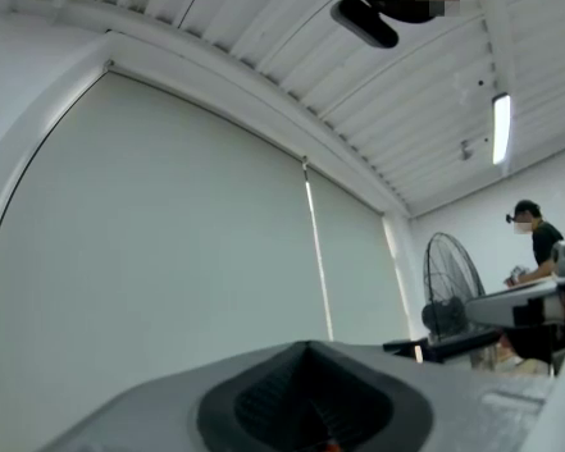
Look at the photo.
**Question:** Can you tell how far point (x=317, y=329) is from the camera? Roughly is fine.
**Answer:** 111 cm

**Question:** Please give distance of point (x=458, y=170) from point (x=317, y=329). Roughly is fine.
**Answer:** 319 cm

**Question:** Assess if point (x=197, y=91) is at a larger distance from the camera than point (x=458, y=170). Return a boolean.
**Answer:** False

**Question:** Please tell me the depth of point (x=359, y=214) as seen from the camera. Roughly is fine.
**Answer:** 224 cm

**Question:** Give me the range from the camera to point (x=438, y=159). Roughly is fine.
**Answer:** 220 cm

**Question:** Determine the additional camera distance of point (x=386, y=170) over point (x=212, y=206). Roughly is fine.
**Answer:** 143 cm

